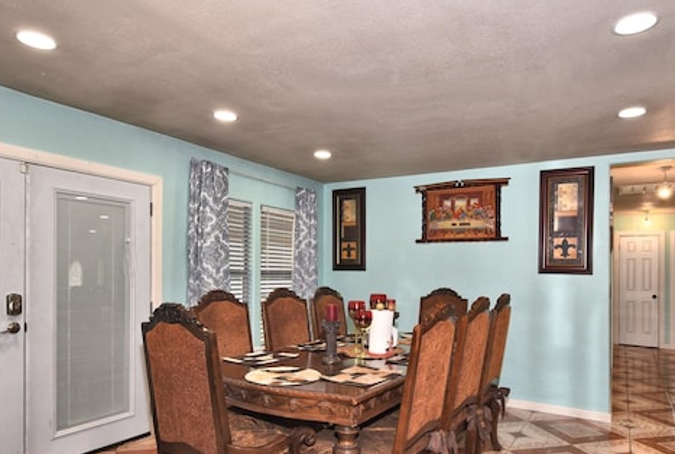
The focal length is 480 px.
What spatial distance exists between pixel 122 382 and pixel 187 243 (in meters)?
1.18

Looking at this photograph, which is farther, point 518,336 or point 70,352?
point 518,336

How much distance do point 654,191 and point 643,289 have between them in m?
2.69

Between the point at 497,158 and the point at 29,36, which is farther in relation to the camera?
the point at 497,158

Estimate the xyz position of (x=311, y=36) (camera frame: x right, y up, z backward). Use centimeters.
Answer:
(-11, 85, -223)

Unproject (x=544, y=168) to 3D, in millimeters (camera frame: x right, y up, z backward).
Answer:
(1971, 552, -4578)

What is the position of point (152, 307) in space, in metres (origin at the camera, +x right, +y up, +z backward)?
(-1.44, -0.63, -3.77)

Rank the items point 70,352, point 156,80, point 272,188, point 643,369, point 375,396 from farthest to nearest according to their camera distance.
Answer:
point 643,369, point 272,188, point 70,352, point 156,80, point 375,396

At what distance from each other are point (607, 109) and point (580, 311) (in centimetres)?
204

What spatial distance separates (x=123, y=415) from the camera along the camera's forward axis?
3553 millimetres

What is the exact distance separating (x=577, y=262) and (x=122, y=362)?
3.96m

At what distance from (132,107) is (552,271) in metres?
3.79

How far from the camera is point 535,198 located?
463 cm

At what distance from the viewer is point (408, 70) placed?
8.41 feet

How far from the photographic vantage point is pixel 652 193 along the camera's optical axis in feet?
20.9

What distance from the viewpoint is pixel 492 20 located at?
205 cm

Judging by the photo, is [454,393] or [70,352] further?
[70,352]

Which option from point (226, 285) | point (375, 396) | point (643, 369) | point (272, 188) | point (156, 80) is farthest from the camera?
point (643, 369)

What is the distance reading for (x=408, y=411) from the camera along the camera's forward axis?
6.50 ft

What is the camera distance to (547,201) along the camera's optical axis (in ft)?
14.9

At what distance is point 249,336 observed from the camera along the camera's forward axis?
3.39 m

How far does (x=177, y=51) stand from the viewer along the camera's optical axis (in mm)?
2414

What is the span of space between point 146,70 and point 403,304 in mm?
3600
